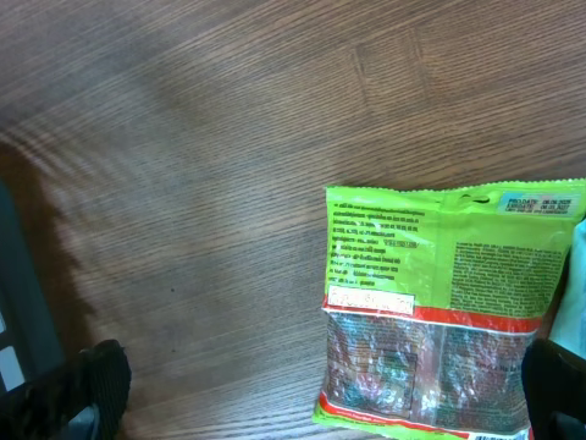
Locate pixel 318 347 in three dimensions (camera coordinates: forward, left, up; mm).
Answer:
(267, -17, -86)

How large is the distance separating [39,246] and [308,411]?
0.229 m

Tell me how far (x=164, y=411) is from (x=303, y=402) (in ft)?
0.349

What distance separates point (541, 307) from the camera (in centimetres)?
20.5

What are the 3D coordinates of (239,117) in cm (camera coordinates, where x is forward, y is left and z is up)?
(26.1, 3.4, 6.6)

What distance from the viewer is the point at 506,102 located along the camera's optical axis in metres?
0.223

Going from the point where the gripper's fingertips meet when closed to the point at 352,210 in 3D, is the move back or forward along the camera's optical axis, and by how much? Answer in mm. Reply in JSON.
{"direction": "forward", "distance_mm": 132}

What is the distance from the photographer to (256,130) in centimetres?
25.9

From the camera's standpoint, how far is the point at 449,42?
226 mm

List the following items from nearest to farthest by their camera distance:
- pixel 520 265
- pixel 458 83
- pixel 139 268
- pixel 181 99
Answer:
pixel 520 265 → pixel 458 83 → pixel 181 99 → pixel 139 268

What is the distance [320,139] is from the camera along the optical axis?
0.821ft

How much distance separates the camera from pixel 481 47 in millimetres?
222

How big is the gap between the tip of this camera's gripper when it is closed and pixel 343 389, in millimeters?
163

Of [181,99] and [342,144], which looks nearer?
[342,144]

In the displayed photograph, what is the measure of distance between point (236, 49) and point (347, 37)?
0.071 metres

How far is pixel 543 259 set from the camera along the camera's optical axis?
202 mm

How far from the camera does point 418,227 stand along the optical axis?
0.711 feet

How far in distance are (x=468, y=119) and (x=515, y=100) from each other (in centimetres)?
2.9

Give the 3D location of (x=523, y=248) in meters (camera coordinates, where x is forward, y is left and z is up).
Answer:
(0.204, -0.125, -0.016)

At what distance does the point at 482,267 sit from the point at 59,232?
0.946 ft

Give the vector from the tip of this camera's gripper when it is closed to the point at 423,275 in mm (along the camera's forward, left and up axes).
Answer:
(122, -65, 3)

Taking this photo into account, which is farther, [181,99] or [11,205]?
[11,205]

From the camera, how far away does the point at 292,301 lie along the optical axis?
26.7 centimetres

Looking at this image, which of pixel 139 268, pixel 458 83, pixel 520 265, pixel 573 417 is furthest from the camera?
pixel 139 268

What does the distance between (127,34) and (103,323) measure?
20.3 centimetres

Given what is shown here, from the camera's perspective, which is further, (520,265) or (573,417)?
(520,265)

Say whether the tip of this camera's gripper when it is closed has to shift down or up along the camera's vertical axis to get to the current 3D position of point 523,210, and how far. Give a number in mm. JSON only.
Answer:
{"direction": "up", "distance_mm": 39}
